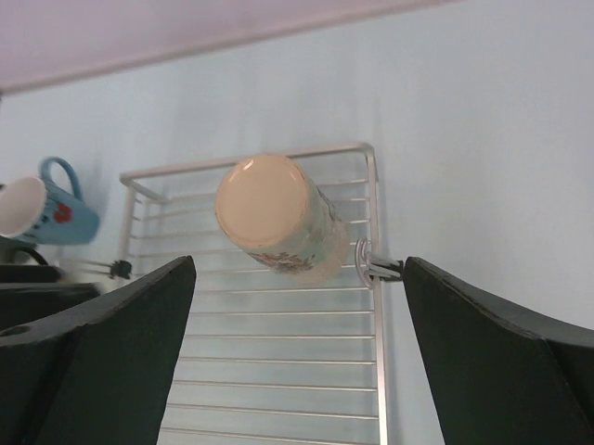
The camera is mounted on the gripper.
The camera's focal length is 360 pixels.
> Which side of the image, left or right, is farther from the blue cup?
Right.
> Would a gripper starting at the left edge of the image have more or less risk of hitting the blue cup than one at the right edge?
More.
